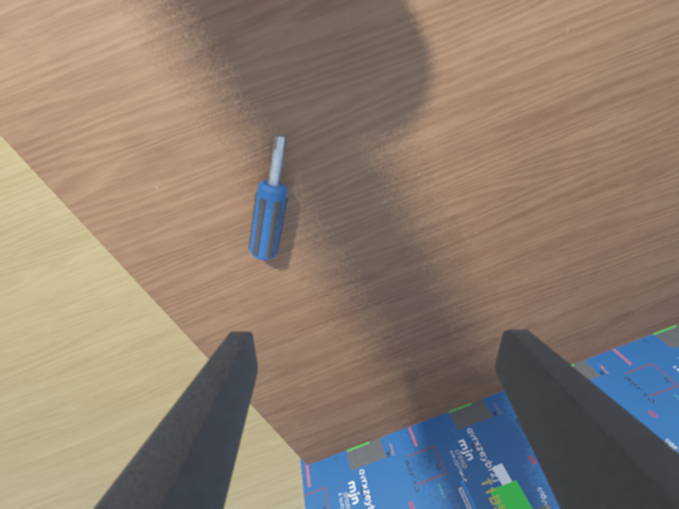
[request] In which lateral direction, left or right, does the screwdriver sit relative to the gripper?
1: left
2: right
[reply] 1
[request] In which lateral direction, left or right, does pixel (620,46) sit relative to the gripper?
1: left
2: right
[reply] 2
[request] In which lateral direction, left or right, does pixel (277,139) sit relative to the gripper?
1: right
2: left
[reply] 2
